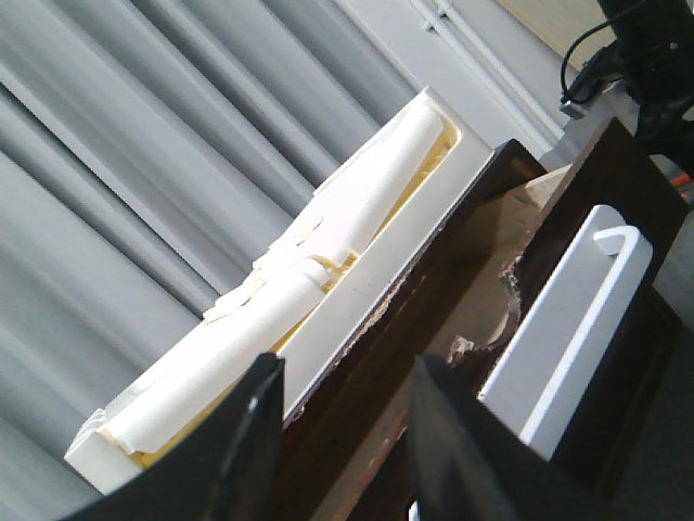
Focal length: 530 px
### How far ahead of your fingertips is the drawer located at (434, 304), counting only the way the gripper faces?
32.3 cm along the approach axis.

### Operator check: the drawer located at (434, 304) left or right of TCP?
Confirmed: right.

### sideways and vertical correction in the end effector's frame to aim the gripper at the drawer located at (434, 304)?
Move the gripper 8.1 cm right and 14.8 cm down.

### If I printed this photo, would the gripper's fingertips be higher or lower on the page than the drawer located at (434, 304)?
The gripper's fingertips are lower in the photo.

